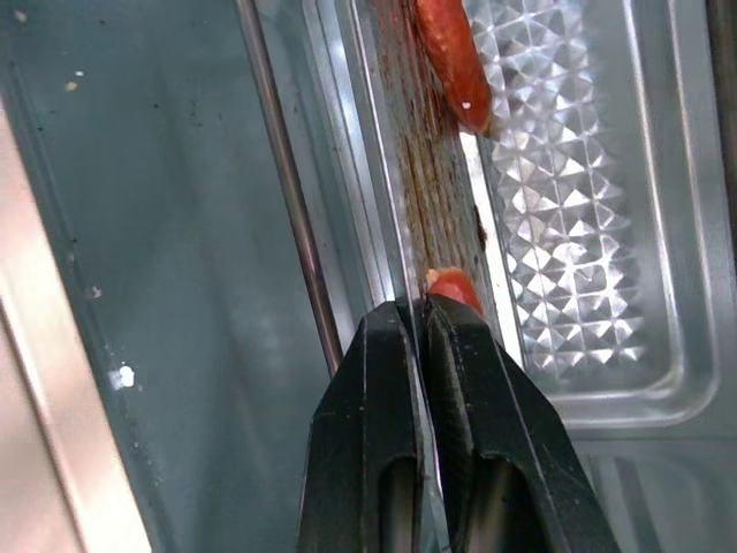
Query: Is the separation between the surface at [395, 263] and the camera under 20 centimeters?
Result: yes
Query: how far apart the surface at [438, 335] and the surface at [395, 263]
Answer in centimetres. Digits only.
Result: 1.9
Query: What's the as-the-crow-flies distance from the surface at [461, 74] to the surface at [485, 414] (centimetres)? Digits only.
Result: 14.7
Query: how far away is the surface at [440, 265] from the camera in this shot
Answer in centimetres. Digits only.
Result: 11.2
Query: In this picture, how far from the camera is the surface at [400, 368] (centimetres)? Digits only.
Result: 7.1
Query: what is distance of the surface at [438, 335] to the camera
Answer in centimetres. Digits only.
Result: 7.9
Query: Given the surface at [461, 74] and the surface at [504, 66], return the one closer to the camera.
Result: surface at [461, 74]
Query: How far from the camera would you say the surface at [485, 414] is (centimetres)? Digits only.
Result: 6.3
